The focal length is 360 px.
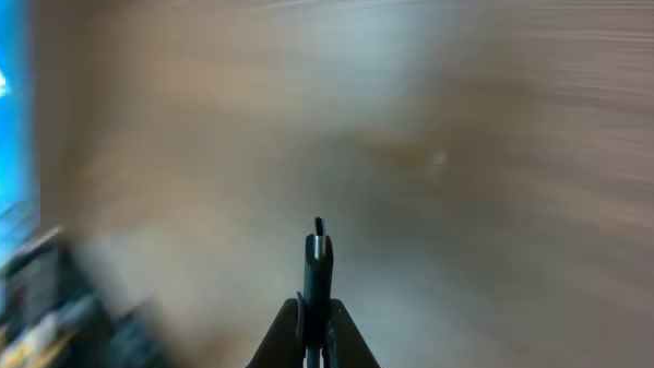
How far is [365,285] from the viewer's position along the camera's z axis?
0.26 m

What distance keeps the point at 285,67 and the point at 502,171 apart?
204 mm

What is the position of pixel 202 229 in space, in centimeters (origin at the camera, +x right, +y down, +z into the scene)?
(-14.9, 5.5, 41.7)

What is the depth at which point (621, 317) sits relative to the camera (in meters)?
0.16

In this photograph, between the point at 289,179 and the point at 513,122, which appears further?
the point at 289,179

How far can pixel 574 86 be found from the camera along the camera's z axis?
0.565 feet

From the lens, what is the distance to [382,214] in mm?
246

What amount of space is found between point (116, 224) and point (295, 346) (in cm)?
68.5

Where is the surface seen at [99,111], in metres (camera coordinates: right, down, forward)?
(-0.462, -0.146, 0.701)

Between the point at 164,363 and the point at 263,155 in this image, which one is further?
the point at 164,363

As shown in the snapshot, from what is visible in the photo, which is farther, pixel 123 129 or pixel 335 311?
pixel 123 129

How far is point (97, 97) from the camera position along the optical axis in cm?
70.6

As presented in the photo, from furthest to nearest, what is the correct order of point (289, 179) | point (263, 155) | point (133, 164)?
point (133, 164) → point (263, 155) → point (289, 179)

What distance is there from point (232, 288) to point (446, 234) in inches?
9.84

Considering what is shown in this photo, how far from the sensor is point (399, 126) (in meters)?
0.24

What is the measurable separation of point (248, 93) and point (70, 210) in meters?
0.69

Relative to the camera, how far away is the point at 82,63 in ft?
2.43

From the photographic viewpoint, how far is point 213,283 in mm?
402

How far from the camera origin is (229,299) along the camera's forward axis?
379 mm

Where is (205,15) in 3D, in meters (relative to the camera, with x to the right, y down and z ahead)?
(-0.142, -0.197, 0.410)

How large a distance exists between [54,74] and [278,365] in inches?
35.16

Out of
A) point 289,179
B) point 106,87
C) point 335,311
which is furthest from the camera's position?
point 106,87
